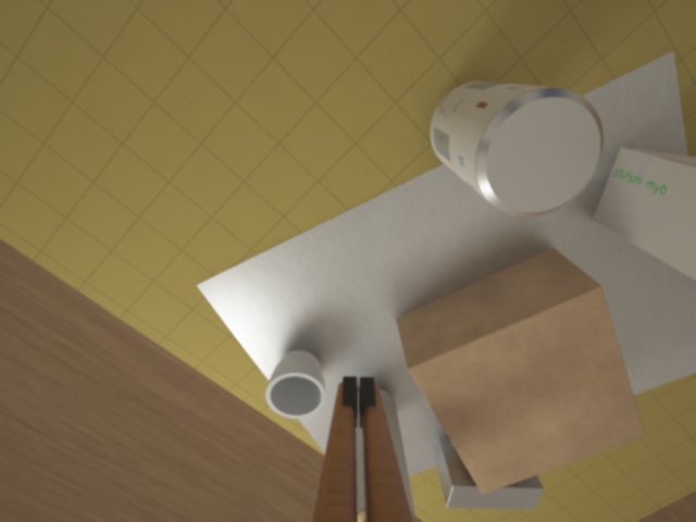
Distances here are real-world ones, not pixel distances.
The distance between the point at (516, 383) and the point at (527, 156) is 0.204 m.
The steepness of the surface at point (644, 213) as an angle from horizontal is 90 degrees.
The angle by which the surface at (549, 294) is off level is 90 degrees.
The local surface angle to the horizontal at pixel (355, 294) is 0 degrees.
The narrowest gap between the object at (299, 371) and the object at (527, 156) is 0.212 m.
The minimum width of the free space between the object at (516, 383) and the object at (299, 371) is 0.082 m.
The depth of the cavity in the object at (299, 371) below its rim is 0.037 m.
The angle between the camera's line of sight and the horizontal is 65 degrees.
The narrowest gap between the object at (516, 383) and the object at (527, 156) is 0.098 m.
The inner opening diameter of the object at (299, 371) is 0.047 m.
